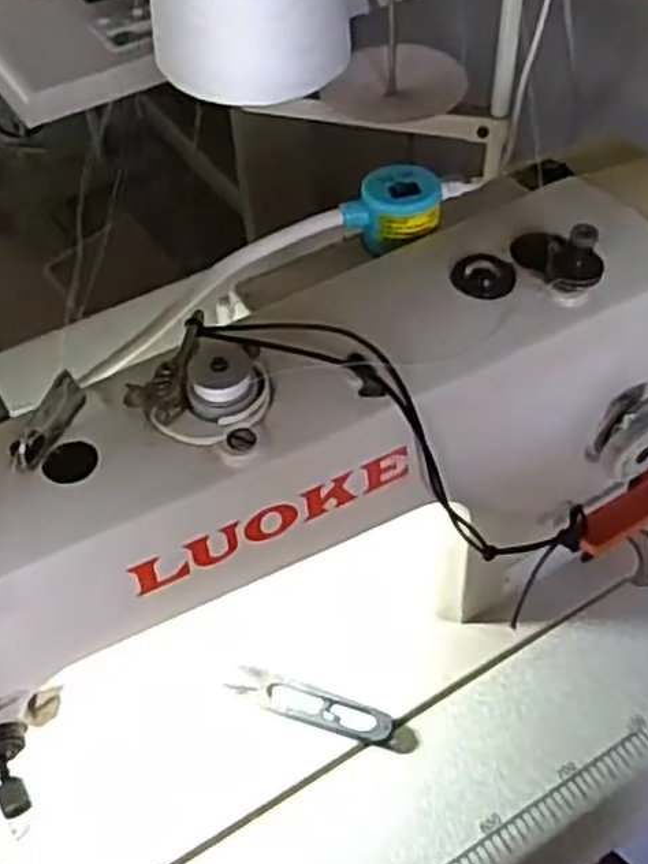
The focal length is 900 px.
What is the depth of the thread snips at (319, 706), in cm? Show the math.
Edges: (225, 682), (393, 737)
Real span ≈ 10.0 cm
Span in the image = √((393 - 225)² + (737 - 682)²) = 177 px
Distance = focal length · real span / span in the image = 900 · 10.0 / 177 = 50.8 cm
